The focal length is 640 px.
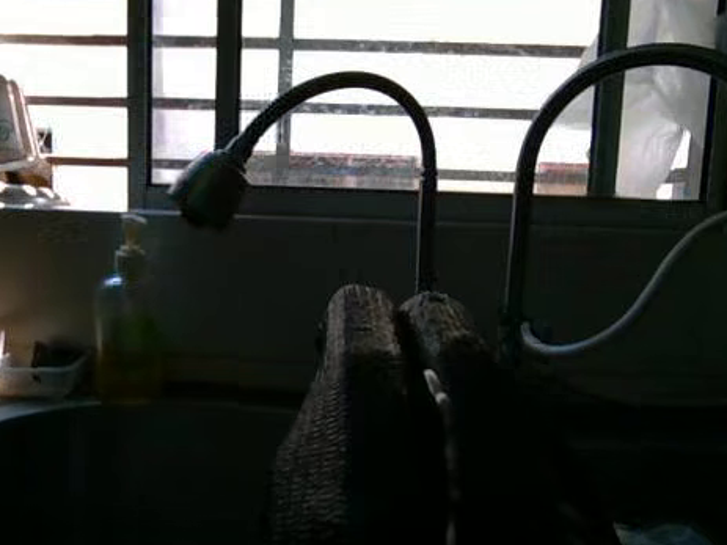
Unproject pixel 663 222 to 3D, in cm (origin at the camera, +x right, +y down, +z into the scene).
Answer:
(31.9, -5.4, 68.8)

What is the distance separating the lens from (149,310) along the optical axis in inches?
24.61

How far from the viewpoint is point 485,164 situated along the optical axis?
764 mm

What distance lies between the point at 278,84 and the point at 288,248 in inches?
8.66

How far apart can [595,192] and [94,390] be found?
58.1 centimetres

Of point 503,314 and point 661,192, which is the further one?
point 661,192

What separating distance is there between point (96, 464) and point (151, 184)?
1.046ft

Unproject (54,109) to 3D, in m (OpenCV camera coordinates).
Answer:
(-0.494, -0.261, 0.992)

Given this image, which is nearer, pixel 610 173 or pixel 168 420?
pixel 168 420

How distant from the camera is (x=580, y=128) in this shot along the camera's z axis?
2.392ft

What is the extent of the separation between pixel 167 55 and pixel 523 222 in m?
0.46

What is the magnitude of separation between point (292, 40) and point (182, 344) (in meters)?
0.38

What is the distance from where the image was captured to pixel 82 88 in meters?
0.99

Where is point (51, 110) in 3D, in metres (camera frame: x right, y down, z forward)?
(-0.499, -0.258, 0.992)

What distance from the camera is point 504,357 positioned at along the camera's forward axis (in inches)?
22.01

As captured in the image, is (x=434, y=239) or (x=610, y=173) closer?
(x=434, y=239)

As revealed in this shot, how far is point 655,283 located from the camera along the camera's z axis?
446mm

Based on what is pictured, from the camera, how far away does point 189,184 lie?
1.410ft

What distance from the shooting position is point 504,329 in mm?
558

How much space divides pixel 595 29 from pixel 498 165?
0.19 m

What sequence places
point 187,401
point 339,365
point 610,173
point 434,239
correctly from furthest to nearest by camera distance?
point 610,173 → point 187,401 → point 434,239 → point 339,365

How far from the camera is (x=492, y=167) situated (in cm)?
76.4

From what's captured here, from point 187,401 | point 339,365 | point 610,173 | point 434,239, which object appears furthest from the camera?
point 610,173
